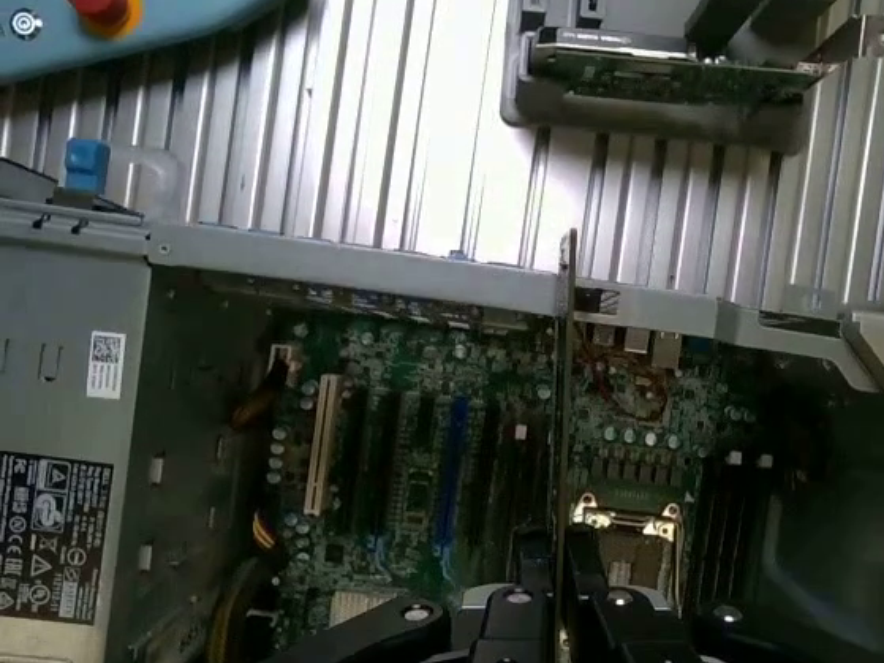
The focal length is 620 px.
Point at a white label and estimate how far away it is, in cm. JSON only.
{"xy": [106, 355], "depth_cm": 24.0}
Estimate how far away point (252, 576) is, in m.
0.314
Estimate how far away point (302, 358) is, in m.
0.387
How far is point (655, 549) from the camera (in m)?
0.400
